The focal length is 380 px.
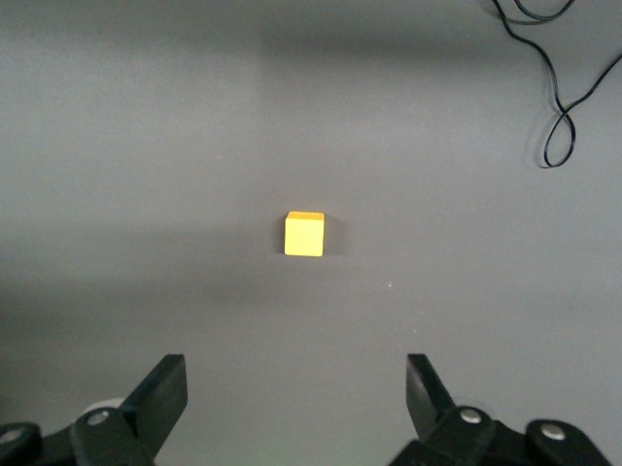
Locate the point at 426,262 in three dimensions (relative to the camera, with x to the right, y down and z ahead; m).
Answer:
(0.167, 0.042, 0.559)

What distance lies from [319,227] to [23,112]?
0.44 meters

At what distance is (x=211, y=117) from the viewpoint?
1.684 ft

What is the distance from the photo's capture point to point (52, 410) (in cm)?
63.2

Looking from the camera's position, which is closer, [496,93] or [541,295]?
[496,93]

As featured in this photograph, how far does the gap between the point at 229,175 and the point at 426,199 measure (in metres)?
0.28

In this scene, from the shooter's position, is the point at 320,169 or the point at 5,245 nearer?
the point at 320,169

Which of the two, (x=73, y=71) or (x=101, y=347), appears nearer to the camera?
(x=73, y=71)

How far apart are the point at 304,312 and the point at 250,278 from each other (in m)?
0.10

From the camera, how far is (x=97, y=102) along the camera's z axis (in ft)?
1.67

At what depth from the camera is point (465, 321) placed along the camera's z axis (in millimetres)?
581

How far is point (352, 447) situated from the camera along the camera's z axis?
0.64 m

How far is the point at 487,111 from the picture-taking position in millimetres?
506

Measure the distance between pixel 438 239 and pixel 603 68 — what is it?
0.31 metres

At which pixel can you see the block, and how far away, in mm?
(305, 235), 496 mm

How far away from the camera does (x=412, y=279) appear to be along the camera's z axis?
566 millimetres

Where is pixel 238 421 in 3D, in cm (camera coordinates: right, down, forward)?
(-12.7, 31.8, 63.3)

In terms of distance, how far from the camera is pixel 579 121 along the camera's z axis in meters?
0.51
